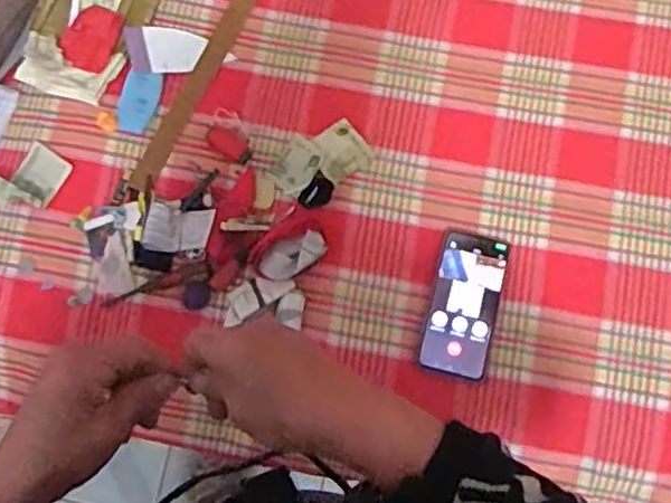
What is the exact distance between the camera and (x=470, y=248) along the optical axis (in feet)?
2.762

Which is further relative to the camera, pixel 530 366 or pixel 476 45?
pixel 476 45

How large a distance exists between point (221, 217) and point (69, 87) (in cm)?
25.1

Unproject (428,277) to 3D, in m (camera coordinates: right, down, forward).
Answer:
(0.106, 0.030, 0.835)

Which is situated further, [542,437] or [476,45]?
[476,45]

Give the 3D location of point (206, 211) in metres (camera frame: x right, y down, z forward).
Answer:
(-0.148, -0.046, 0.842)

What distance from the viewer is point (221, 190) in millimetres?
854

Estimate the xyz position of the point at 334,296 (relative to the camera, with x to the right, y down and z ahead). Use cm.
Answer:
(-0.1, 5.1, 83.4)

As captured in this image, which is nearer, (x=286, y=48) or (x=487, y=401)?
(x=487, y=401)

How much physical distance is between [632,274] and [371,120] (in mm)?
349

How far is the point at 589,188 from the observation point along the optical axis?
0.865 m

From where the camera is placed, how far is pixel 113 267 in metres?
0.844

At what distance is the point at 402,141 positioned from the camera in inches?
34.69

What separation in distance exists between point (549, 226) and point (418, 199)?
154 millimetres

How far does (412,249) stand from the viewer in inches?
33.15

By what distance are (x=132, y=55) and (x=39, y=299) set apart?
1.011 feet

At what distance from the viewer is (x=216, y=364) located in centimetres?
46.9

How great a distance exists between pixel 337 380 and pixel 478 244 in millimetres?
443

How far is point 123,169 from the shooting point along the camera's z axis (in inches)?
34.13

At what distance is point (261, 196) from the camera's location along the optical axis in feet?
2.832

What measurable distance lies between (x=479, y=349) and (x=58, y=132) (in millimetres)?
559
